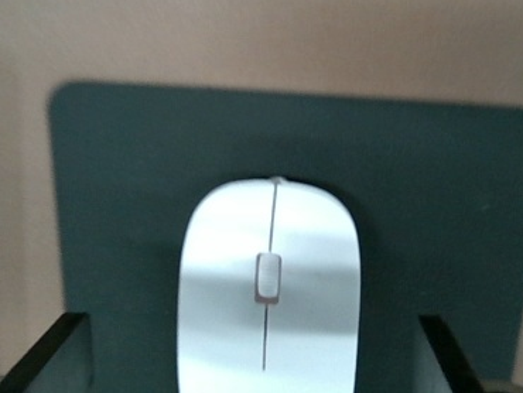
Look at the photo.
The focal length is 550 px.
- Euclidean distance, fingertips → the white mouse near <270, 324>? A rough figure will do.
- That's about 0.01 m.
